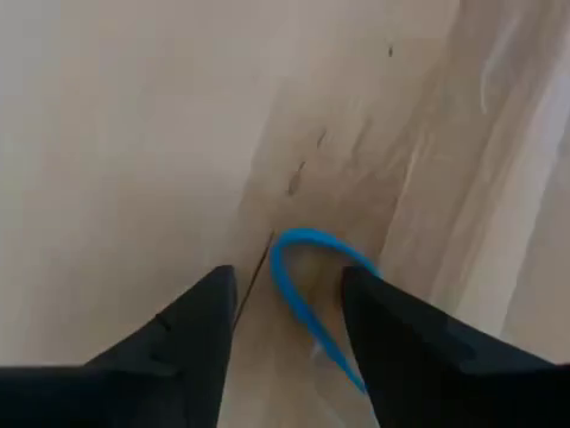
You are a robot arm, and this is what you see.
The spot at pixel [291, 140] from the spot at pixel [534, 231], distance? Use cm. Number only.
6.9
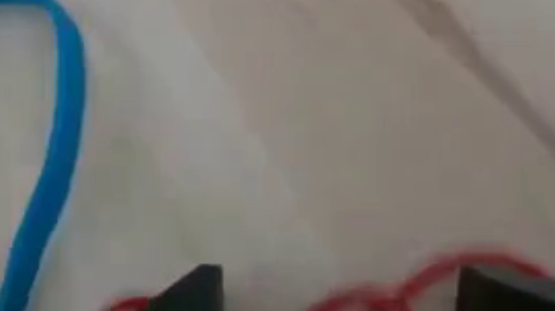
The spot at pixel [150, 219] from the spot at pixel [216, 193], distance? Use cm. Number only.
1.2
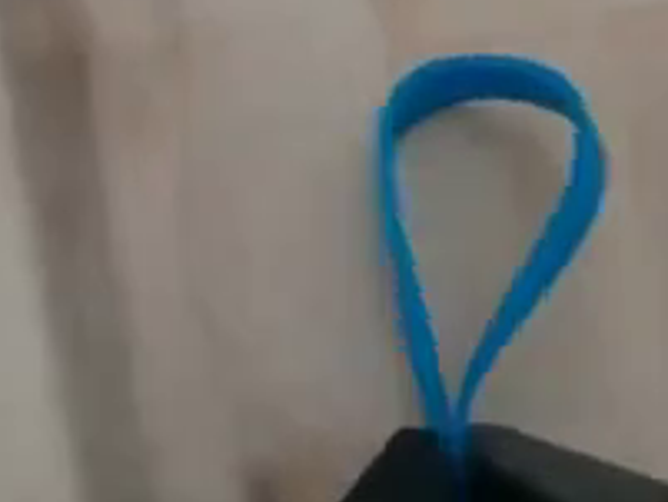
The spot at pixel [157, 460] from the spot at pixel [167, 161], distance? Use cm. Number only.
3.1
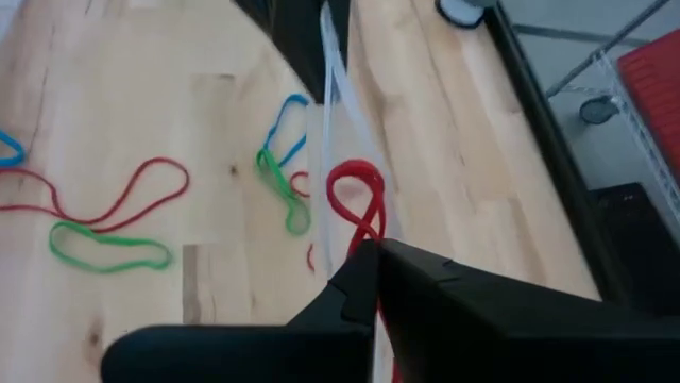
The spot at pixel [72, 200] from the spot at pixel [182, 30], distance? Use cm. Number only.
18.1
